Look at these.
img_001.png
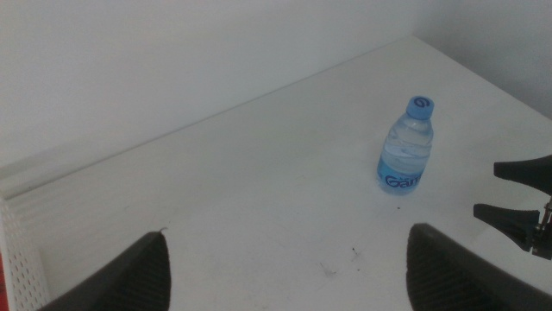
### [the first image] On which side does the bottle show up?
right

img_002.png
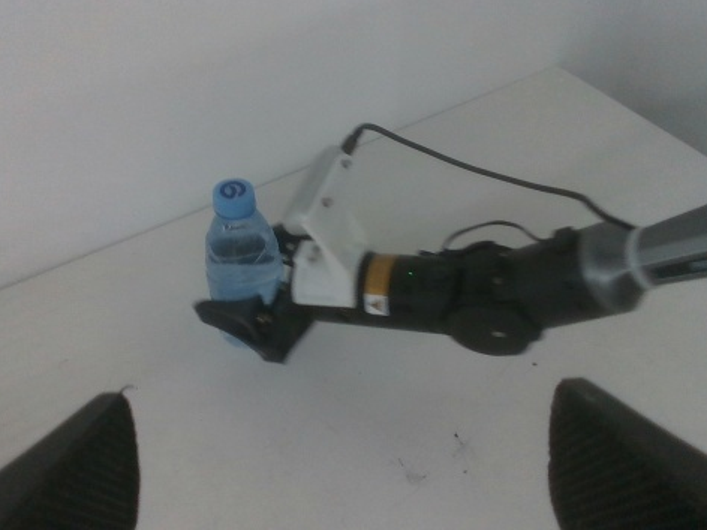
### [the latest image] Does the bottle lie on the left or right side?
left

